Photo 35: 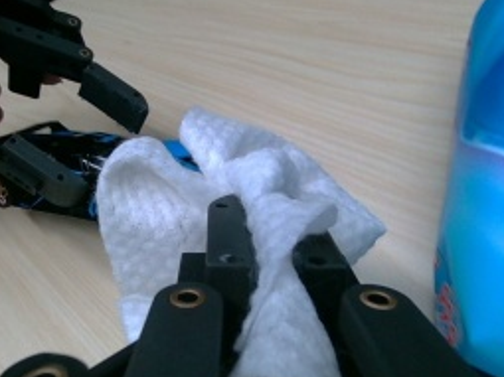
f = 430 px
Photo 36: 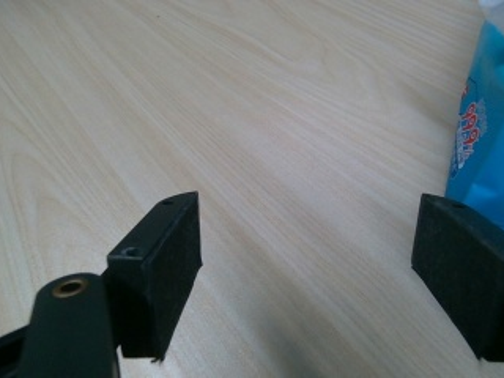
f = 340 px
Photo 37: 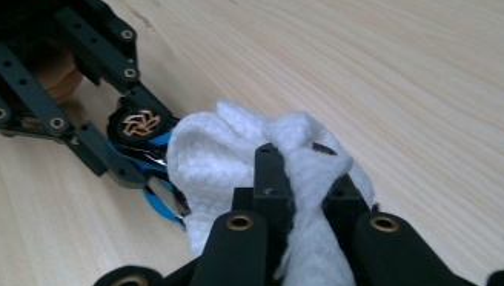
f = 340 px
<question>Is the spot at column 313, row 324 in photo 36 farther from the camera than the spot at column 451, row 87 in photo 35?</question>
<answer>no</answer>
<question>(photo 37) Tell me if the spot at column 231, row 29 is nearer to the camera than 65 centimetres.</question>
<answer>yes</answer>
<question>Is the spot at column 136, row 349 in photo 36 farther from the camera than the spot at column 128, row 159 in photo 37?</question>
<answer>no</answer>
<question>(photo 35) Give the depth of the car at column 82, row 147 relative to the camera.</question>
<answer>23.7 centimetres</answer>
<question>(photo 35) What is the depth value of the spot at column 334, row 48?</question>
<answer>31.5 centimetres</answer>
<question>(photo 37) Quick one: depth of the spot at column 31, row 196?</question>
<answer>21.6 centimetres</answer>
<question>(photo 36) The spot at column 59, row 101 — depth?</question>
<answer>22.6 centimetres</answer>
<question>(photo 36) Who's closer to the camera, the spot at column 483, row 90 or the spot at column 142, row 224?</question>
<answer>the spot at column 142, row 224</answer>
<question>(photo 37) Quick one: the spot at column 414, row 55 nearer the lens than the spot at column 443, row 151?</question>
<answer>no</answer>
